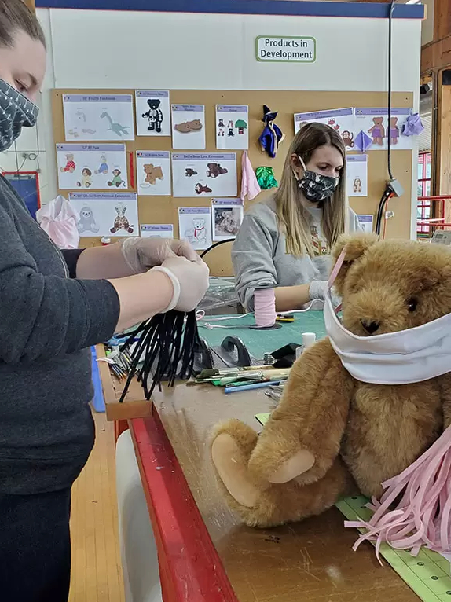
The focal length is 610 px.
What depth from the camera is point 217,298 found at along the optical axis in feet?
7.44

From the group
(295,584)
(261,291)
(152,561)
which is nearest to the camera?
(295,584)

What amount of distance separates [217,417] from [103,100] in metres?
2.53

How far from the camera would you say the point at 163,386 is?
114cm

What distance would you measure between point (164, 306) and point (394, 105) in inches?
115

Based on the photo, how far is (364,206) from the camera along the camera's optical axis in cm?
341

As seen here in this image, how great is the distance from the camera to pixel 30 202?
11.3 ft

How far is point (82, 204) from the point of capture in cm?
313

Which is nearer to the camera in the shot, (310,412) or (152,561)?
(310,412)

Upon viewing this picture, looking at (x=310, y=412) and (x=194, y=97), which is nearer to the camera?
(x=310, y=412)

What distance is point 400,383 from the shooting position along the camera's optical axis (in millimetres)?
612

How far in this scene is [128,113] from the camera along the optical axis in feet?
10.3

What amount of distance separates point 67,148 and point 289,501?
9.20 ft

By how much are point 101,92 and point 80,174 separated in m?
0.43

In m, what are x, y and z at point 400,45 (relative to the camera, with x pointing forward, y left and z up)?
(3.35, -0.95, 1.39)

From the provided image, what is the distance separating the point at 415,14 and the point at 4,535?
11.1 ft

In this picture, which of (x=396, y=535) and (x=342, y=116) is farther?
(x=342, y=116)

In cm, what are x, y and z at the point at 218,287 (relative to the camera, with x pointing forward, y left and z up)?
(251, 3, 6)

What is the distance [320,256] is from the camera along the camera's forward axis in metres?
2.25

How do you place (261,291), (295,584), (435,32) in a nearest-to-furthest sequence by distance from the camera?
(295,584), (261,291), (435,32)

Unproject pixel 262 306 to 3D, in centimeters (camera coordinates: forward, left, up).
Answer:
(176, -11, -2)

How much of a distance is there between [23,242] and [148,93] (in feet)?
8.31

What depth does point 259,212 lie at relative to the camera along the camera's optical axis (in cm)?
217
